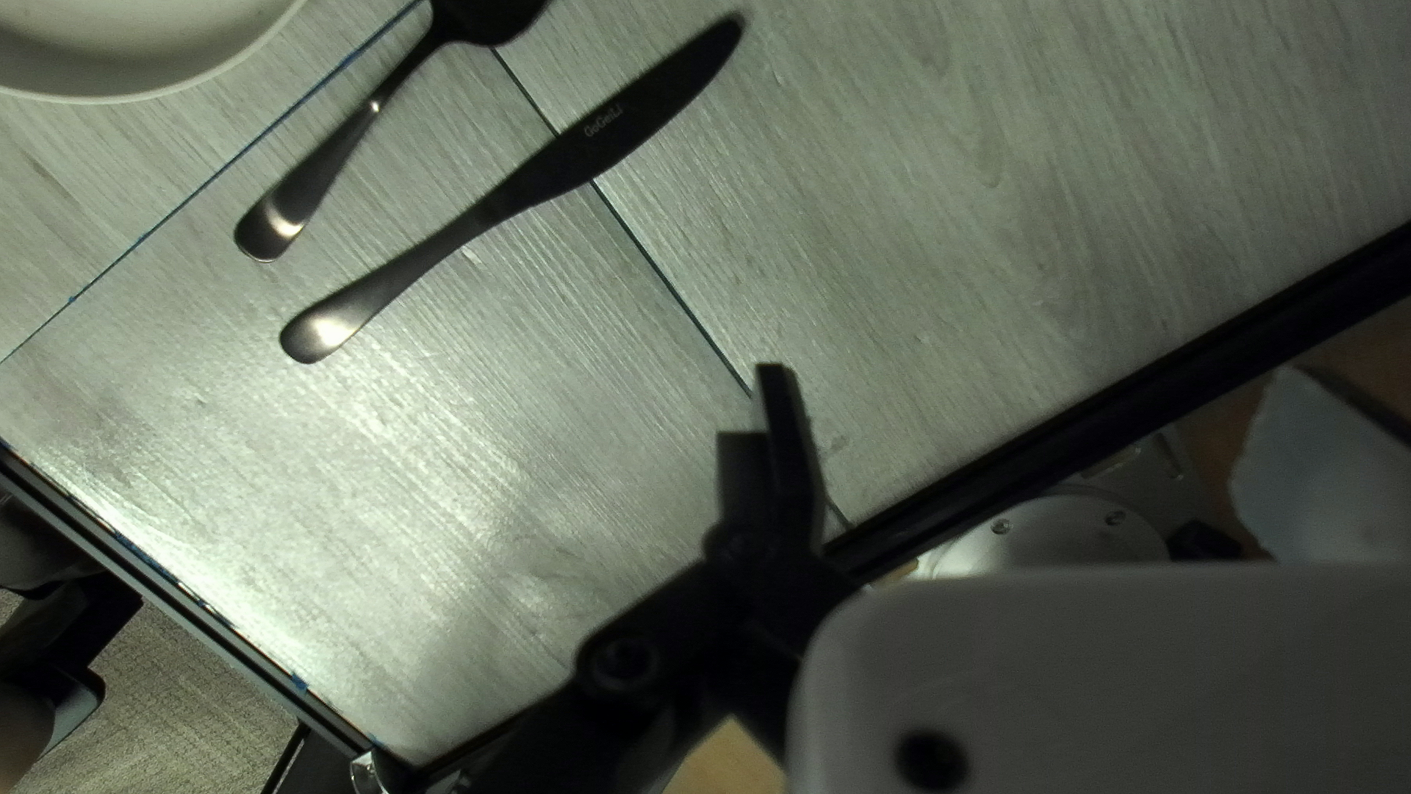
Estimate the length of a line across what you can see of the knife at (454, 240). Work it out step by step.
Real size ≈ 24.0 cm
Opposite edges: (289, 355), (737, 43)
Size in pixels = √((737 - 289)² + (355 - 43)²) = 546 px
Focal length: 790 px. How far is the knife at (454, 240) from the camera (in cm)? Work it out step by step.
Depth = focal length · real size / size in pixels = 790 · 24.0 / 546 = 34.7 cm
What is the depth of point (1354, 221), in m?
0.340
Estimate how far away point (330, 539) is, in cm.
40.6
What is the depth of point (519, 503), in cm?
39.8
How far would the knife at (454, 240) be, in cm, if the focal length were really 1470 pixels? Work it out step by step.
Depth = focal length · real size / size in pixels = 1470 · 24.0 / 546 = 64.6 cm
